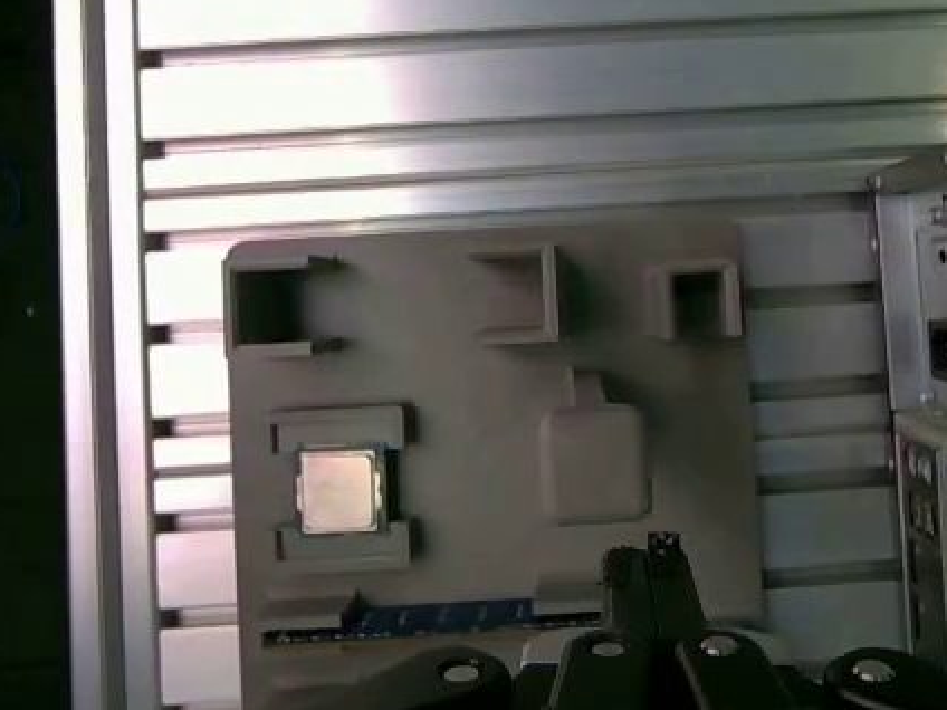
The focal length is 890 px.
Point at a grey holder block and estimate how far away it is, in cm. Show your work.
Pixel: (695, 295)
Opposite edges: (647, 303), (740, 297)
Size in the image = √((740 - 647)² + (303 - 297)²) = 93 px
True size ≈ 3.6 cm
Distance from the camera = focal length × true size / size in the image = 890 × 3.6 / 93 = 34.5 cm
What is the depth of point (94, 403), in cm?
37.5
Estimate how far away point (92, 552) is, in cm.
37.2
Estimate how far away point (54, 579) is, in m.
1.185
